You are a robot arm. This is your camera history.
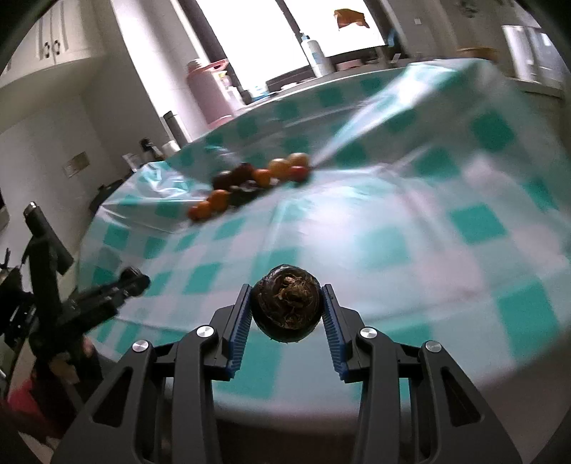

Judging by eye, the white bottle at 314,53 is 0.807 m from the camera.
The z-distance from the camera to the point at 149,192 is 0.499 m.
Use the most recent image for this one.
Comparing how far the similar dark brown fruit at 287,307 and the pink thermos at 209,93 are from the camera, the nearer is the similar dark brown fruit.
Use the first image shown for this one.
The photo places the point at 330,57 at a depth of 0.840 m.
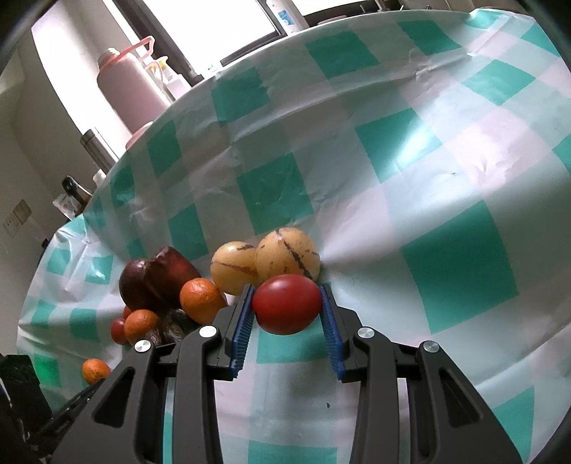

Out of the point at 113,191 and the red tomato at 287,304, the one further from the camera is the point at 113,191.
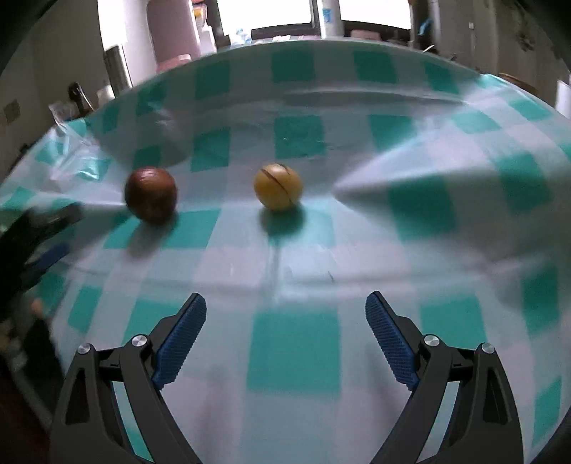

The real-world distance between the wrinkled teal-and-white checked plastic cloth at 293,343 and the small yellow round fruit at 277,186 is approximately 0.123 m.
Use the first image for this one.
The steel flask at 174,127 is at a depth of 0.737 m.
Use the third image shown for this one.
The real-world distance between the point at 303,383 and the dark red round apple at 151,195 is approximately 0.202 m.
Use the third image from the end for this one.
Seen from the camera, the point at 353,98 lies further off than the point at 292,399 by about 0.307 m.
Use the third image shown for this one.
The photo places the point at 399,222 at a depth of 0.175 m.
